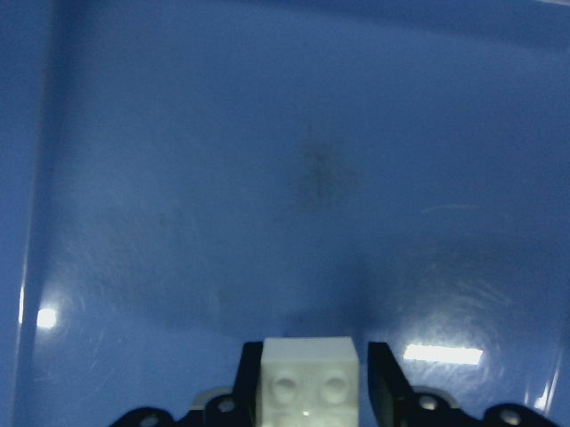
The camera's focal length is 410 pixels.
> What depth would a depth sensor at the camera report for the spot at pixel (47,58)?
6.4 inches
> Please identify which of the spot at pixel (495,316) and the spot at pixel (264,403) is nearest the camera.
the spot at pixel (264,403)
> camera to the spot at pixel (424,92) distance pls
6.4 inches
> Work out how far the spot at pixel (174,106) is from the spot at pixel (424,92).
3.9 inches
> Compute the depth of the spot at pixel (458,280) in camera coordinates.
6.7 inches
> So how far away from us is the spot at pixel (174,106) in this picture?
6.6 inches
